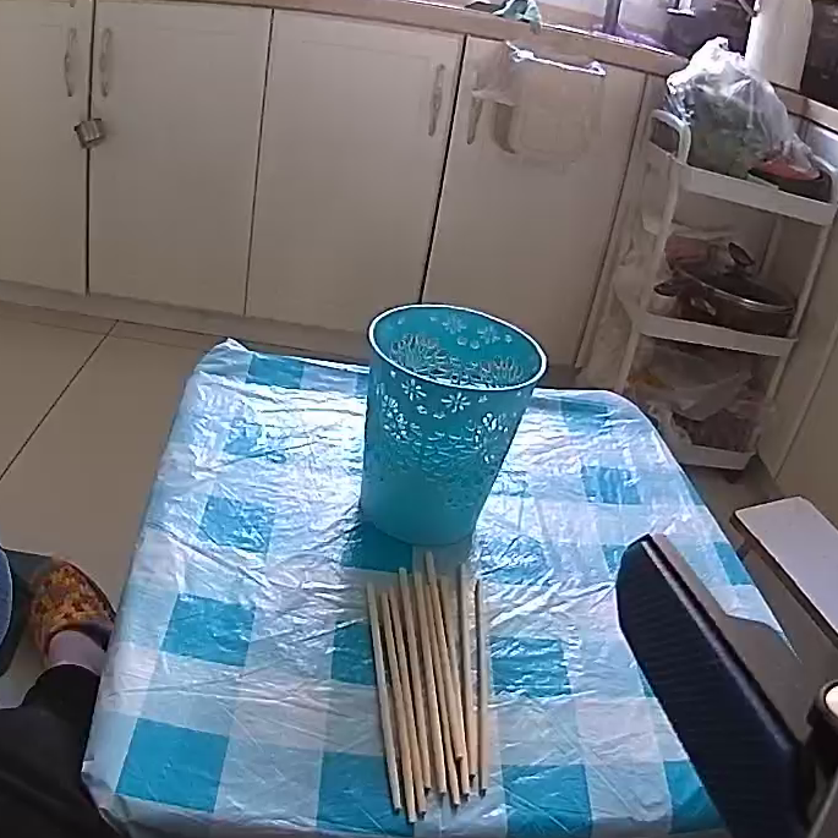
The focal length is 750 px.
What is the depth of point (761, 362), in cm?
133.3
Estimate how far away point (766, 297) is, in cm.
125.4
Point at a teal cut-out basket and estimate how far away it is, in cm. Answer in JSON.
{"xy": [433, 459], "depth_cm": 53.4}
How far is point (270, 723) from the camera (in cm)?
41.2
